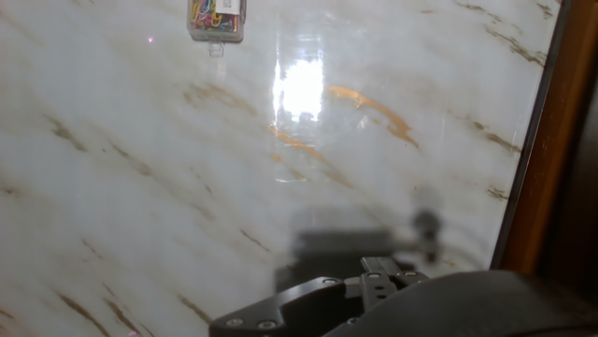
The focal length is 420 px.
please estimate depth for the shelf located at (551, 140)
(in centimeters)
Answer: Approx. 41.3 cm
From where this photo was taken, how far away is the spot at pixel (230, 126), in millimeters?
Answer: Approx. 431 mm
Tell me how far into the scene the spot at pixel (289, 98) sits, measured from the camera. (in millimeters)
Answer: Approx. 430 mm
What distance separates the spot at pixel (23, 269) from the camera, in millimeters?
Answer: Approx. 438 mm
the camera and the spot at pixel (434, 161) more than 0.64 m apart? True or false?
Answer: False
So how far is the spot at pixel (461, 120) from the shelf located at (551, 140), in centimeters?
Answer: Approx. 8.6 cm
